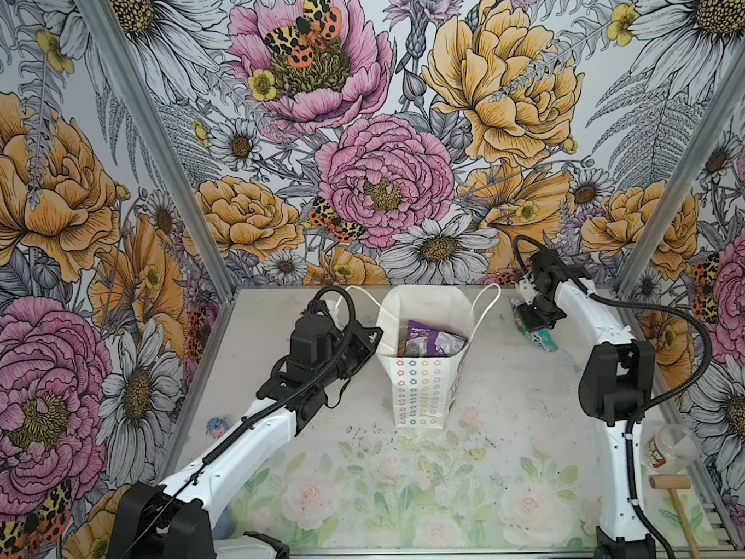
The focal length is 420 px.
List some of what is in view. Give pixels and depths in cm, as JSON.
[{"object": "wooden mallet", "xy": [687, 529], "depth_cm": 81.1}]
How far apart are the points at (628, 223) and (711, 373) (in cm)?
43.2
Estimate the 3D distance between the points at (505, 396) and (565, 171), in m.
0.561
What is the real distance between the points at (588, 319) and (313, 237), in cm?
75.5
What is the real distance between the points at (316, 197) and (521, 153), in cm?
50.7
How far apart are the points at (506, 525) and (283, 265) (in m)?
0.893
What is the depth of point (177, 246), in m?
1.017
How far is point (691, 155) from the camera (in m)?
0.942
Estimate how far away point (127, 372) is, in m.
0.832
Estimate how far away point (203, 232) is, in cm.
109.3
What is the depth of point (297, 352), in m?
0.620
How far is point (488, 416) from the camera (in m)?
0.974
